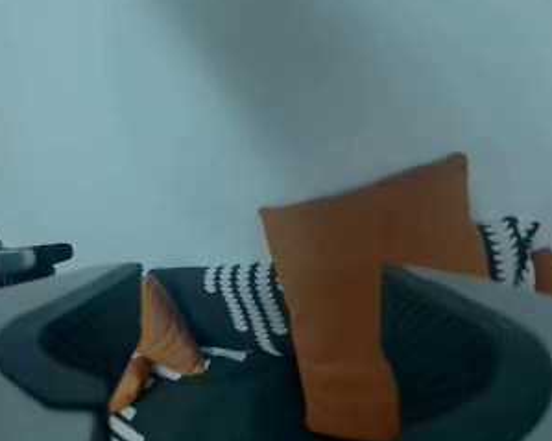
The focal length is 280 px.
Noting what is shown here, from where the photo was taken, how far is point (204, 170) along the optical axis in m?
0.59

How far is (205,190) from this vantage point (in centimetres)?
63.0

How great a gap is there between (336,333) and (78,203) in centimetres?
100.3

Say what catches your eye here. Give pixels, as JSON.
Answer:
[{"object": "pillow", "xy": [375, 275]}]

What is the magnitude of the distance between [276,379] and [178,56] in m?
0.83

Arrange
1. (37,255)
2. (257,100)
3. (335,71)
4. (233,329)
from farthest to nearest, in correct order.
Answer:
(233,329) > (257,100) > (335,71) > (37,255)

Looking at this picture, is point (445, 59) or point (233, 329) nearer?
point (445, 59)

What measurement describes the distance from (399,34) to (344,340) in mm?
487

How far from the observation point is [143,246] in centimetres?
93.2

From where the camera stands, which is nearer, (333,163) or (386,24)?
(386,24)

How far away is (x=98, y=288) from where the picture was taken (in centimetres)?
7.2

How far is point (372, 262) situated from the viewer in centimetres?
43.8

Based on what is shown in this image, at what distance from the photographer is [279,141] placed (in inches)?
18.72

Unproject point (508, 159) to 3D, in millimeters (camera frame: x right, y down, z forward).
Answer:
(368, -71, 367)

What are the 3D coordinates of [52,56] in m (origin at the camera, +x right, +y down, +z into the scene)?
(-0.596, -0.392, 0.513)

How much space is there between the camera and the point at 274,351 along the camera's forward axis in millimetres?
797

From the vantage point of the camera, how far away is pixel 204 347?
0.99 meters

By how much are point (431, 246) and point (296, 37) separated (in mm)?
362
